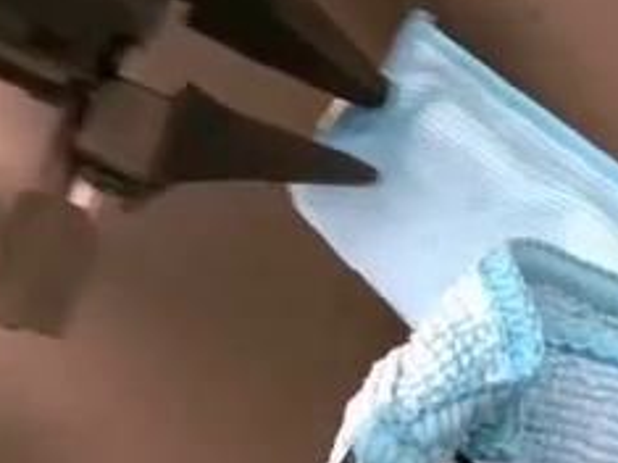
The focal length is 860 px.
[request] Determine the distance from the point at (598, 193) to the point at (64, 96). (in cm) No need to be exact.
[reply] approximately 15 centimeters
[request] Which one is less deep in the scene, the point at (103, 238) or the point at (287, 422)?
[reply] the point at (287, 422)
[request] camera to the point at (166, 293) distance pls
(in cm) No need to be exact.
[reply] approximately 37 centimeters
[request] The point at (535, 156) and the point at (64, 96): which of them is farther from the lens?
[reply] the point at (535, 156)
[request] Would the point at (598, 193) be more than 12 centimeters from the camera in this shot?
[reply] yes
[request] Find the distance between the point at (385, 195) and the camera. (in cm) No need to be exact.
[reply] approximately 30 centimeters
[request] Please give distance of the point at (385, 195) from the point at (103, 238). (in cm) No need to be exact.
[reply] approximately 16 centimeters
